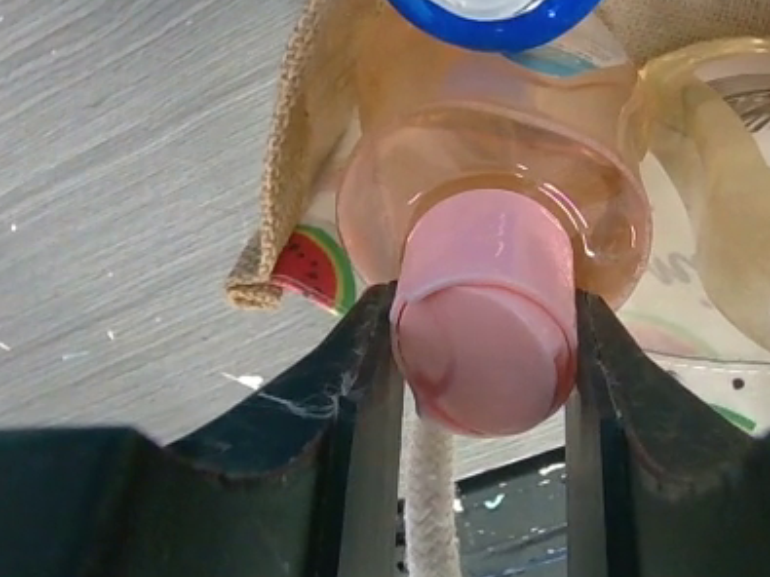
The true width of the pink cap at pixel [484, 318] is 2.8 centimeters.
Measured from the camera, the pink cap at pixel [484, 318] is 11.1 centimeters away.
